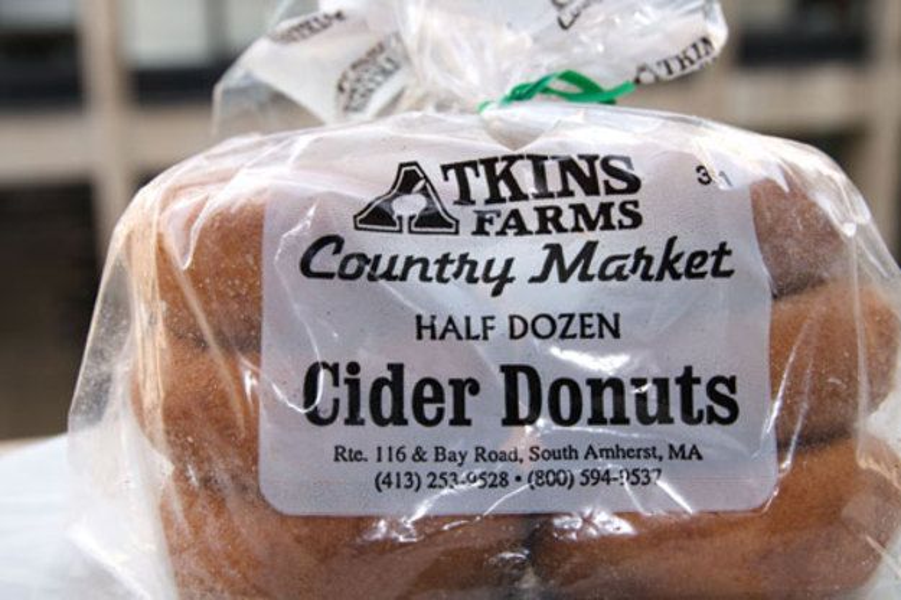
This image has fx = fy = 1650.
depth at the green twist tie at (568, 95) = 40.6cm
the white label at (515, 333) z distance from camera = 32.7cm
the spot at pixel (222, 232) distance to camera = 33.7cm
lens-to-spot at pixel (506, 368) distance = 32.7cm
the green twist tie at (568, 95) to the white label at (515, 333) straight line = 9.9cm
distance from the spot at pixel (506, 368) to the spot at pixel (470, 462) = 2.0cm
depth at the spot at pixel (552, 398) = 32.7cm
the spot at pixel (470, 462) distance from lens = 32.7cm
